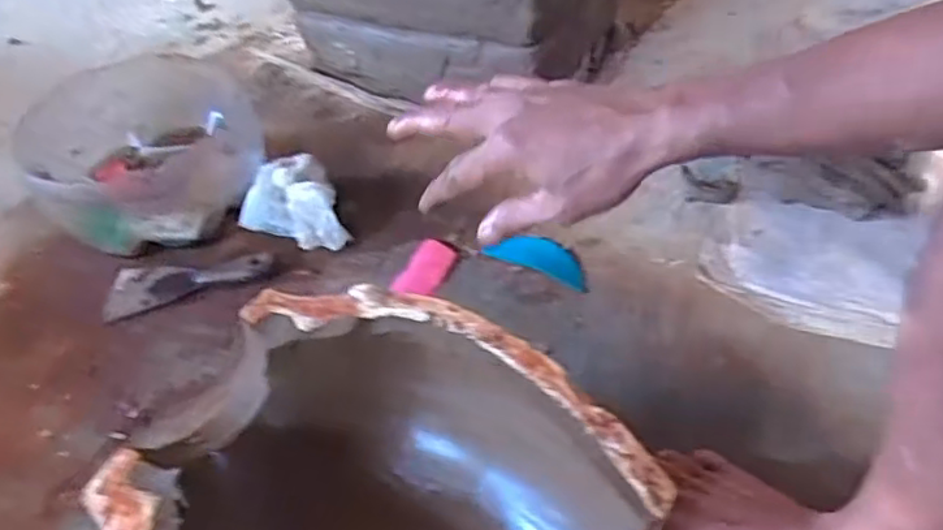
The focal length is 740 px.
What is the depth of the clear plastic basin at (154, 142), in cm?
86.3
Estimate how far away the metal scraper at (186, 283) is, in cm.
79.8
